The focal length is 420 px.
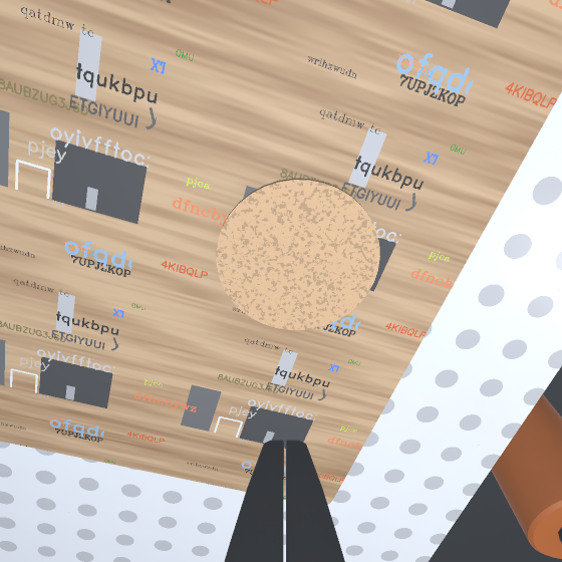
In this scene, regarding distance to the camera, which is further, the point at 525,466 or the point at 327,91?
the point at 525,466

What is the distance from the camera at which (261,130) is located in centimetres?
23.1

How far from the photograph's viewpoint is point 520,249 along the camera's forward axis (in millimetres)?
264

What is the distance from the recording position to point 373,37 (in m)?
0.211

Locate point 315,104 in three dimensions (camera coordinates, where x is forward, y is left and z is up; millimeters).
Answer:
(225, -19, 95)

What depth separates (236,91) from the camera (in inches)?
8.74

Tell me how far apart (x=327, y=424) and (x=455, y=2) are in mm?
284

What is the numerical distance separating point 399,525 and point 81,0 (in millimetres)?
460

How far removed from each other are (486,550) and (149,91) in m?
2.064

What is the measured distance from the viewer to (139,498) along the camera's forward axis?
1.218 feet

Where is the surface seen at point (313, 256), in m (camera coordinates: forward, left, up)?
(0.260, -0.020, 0.015)

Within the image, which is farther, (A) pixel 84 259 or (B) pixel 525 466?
(B) pixel 525 466

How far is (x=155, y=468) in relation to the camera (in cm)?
35.2

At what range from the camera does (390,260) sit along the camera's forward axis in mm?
266

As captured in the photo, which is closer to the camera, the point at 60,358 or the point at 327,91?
the point at 327,91

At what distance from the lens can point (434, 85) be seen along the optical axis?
0.724ft

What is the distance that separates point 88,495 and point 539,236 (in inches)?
16.26
